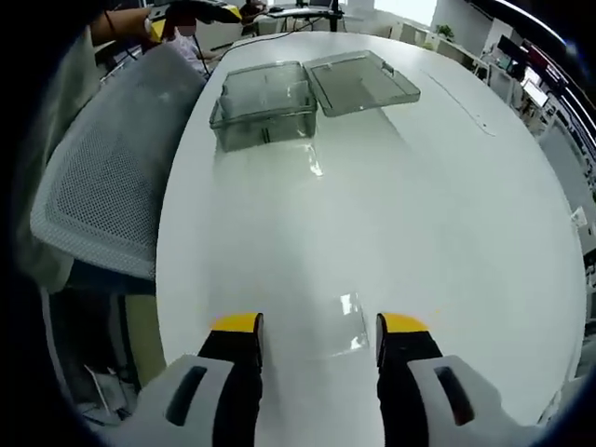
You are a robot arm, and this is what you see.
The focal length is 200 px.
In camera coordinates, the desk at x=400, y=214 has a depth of 179 mm.
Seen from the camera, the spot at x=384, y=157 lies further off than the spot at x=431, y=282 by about 56 mm.
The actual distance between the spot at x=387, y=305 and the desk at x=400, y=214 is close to 88 mm.
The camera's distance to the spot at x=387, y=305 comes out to 145 mm.
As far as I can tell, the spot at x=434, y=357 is 57 mm from the camera.
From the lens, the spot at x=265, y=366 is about 123 mm away.
